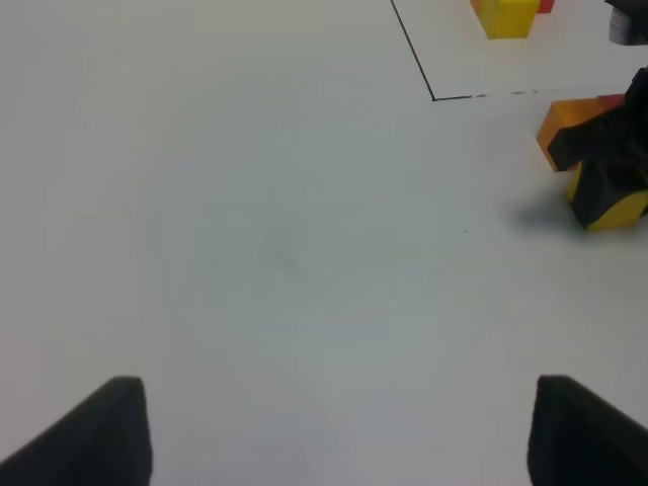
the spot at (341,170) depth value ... 479 mm
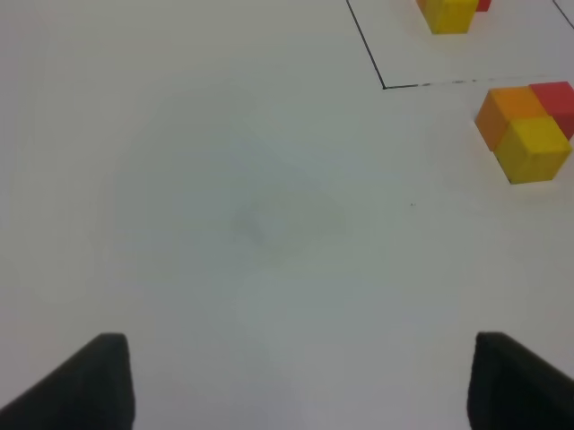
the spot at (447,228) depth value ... 435 mm
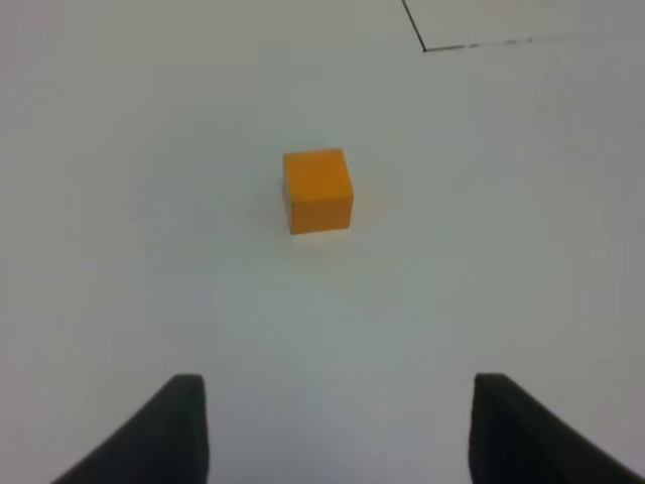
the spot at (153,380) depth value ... 352 mm
